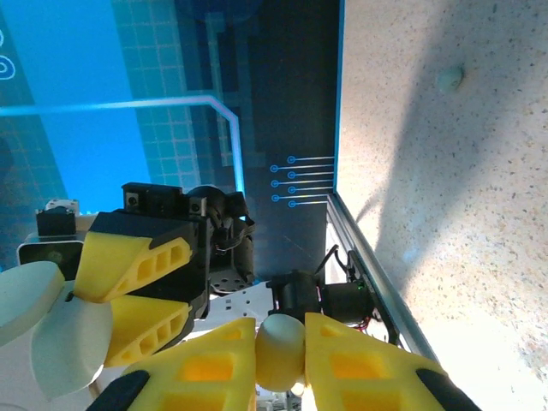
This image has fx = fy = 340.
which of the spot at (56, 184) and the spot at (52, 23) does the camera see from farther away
spot at (56, 184)

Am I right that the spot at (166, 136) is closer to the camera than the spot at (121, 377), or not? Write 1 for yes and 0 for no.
0

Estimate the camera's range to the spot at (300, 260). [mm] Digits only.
868

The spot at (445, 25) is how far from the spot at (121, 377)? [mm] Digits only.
331

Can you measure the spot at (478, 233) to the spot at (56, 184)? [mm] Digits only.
800

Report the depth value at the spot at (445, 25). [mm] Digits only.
276

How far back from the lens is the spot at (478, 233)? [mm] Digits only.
252

